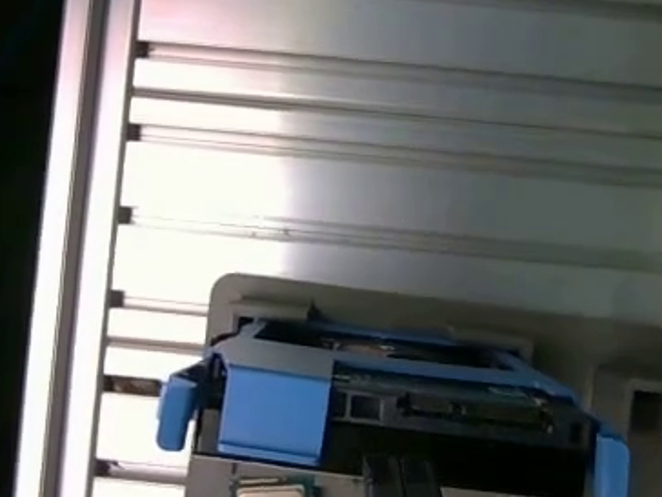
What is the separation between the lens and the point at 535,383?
22.1cm

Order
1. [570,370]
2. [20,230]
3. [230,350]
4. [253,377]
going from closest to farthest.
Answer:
1. [253,377]
2. [230,350]
3. [570,370]
4. [20,230]

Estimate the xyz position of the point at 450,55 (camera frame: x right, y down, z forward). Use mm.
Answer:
(57, -92, 336)

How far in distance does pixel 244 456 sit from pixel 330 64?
0.691 ft

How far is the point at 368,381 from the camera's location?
19.6 cm

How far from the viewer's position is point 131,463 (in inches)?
13.70

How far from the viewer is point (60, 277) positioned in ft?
1.127

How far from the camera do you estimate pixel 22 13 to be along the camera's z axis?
3.765ft

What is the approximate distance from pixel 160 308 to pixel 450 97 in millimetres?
170

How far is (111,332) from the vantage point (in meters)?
0.345

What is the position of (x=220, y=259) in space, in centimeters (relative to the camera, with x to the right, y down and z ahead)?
(-5.2, 0.5, 34.2)

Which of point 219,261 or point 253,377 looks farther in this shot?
point 219,261

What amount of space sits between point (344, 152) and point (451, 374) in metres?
0.151

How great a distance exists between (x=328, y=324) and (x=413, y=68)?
4.99 inches

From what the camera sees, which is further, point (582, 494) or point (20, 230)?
point (20, 230)

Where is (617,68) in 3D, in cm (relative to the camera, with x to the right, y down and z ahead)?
(13.7, -8.6, 33.4)

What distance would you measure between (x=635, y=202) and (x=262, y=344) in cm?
21.0

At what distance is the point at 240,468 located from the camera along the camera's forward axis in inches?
12.86

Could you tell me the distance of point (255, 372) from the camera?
0.599 ft

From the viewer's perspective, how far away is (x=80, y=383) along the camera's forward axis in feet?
1.135

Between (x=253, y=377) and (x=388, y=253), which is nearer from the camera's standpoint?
(x=253, y=377)

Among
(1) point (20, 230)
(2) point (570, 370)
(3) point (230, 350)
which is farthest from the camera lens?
(1) point (20, 230)

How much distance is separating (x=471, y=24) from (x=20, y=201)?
98.8 cm
